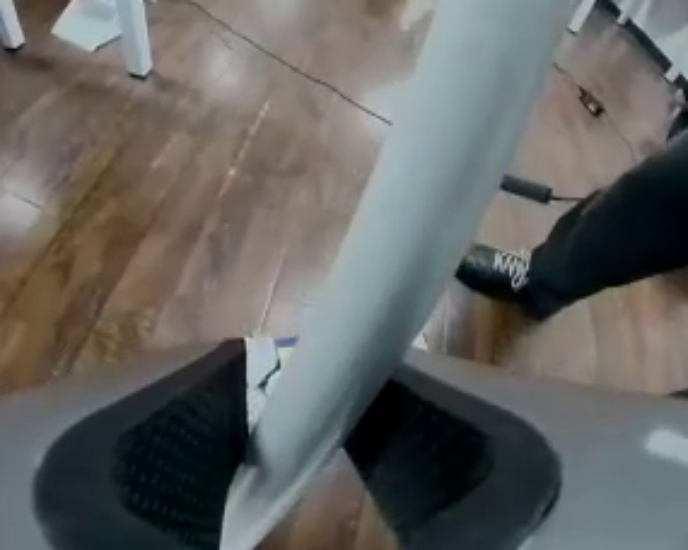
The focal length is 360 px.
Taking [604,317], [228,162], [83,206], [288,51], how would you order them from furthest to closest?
1. [288,51]
2. [604,317]
3. [228,162]
4. [83,206]

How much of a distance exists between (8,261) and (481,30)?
812 millimetres

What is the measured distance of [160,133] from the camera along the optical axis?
744 millimetres

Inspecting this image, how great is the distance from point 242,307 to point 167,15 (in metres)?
1.08

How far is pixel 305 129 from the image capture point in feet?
2.85

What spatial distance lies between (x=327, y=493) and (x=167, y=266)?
468 millimetres

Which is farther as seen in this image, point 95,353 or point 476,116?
point 95,353

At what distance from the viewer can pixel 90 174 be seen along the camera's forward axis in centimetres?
65.0

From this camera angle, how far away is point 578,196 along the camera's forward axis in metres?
1.03

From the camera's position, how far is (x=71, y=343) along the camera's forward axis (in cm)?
52.9

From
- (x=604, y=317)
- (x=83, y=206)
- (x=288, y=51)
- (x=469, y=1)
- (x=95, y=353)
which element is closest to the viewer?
(x=469, y=1)

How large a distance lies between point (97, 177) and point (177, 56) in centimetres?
49.5

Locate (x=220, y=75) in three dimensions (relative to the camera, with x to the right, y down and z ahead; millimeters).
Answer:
(-343, -554, 877)

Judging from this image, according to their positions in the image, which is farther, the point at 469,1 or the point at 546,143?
the point at 546,143

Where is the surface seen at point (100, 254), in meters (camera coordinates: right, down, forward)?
(-0.453, -0.017, 0.599)

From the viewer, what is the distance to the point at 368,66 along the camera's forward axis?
1067mm

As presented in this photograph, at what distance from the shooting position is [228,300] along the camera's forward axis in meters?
0.65

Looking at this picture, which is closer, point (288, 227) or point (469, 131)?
point (469, 131)

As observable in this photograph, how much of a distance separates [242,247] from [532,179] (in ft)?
2.77

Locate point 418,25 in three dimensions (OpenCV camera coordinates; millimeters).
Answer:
(357, -1029, 1303)

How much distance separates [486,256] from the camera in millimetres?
760

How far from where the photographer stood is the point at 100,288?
0.58m

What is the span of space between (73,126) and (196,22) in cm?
60.8
